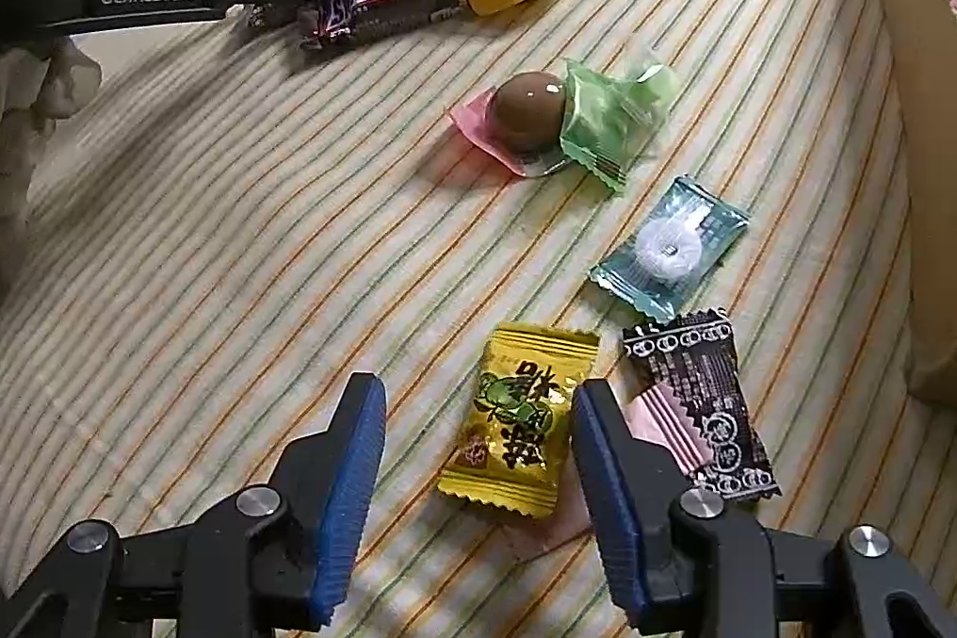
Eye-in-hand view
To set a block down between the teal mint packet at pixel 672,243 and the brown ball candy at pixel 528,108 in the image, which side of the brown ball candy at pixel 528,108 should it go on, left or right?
Right.
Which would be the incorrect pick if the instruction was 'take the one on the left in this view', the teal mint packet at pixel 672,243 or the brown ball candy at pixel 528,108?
The teal mint packet.
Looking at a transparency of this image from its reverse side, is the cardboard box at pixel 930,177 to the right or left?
Left.
